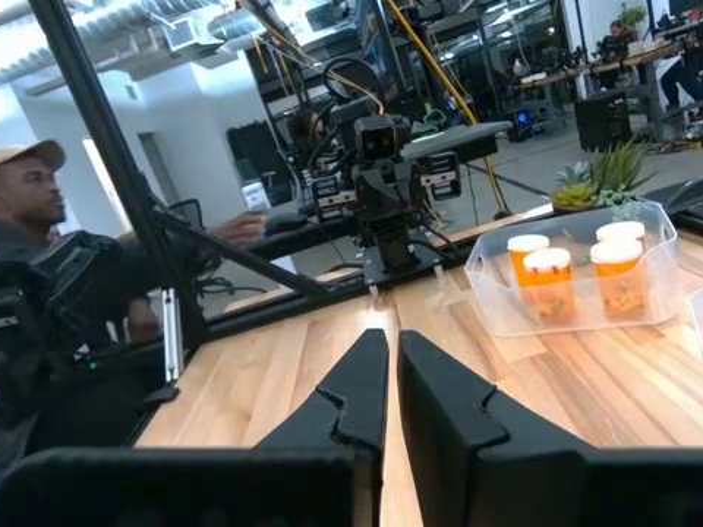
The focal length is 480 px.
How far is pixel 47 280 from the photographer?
0.764 meters

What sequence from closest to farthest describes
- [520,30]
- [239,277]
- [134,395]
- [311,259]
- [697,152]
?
[134,395] → [239,277] → [311,259] → [697,152] → [520,30]

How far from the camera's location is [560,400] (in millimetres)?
391

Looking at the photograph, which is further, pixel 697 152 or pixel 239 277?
pixel 697 152

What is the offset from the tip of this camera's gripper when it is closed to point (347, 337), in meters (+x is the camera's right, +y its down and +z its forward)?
(-0.016, 0.081, 0.535)

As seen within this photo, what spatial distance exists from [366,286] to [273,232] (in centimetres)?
51.1

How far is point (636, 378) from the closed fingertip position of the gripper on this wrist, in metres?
0.364

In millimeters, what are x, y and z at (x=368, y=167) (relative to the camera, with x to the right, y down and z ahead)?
(21, -119, 592)

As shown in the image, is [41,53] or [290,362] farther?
[41,53]

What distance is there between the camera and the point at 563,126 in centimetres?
434.7

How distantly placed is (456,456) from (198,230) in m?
0.755

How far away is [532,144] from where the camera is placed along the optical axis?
4.432 metres

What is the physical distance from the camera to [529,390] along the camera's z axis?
1.367ft

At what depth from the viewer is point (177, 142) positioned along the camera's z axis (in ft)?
15.205

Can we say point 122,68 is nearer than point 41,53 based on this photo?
No

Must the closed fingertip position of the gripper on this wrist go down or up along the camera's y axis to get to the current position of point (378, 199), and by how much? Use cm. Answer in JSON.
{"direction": "up", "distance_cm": 9.5}

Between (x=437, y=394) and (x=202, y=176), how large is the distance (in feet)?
16.190

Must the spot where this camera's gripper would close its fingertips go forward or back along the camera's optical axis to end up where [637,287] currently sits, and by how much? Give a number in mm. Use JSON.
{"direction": "forward", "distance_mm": 333}

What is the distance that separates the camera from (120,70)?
4484 mm

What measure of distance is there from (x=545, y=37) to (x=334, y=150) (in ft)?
14.129

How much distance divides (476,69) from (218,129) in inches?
96.91

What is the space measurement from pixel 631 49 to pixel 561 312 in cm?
425.4

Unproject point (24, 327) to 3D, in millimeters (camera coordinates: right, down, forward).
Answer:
(-507, 99, 732)

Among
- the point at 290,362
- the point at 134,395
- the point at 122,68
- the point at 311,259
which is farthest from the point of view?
the point at 122,68

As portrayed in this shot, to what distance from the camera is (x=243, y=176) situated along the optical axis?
4309 millimetres

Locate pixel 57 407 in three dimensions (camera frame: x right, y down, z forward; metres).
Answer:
(-0.493, 0.242, 0.793)

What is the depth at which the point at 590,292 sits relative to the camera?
1.500ft
